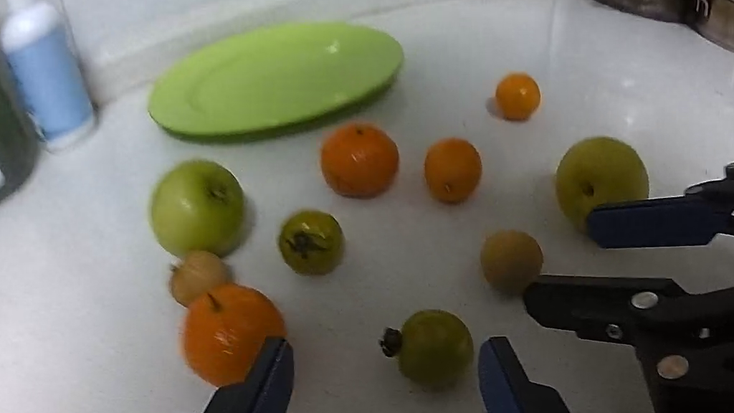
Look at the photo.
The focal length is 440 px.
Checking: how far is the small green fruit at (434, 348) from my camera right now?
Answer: around 14.7 cm
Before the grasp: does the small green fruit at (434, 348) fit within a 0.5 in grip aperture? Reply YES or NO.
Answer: NO
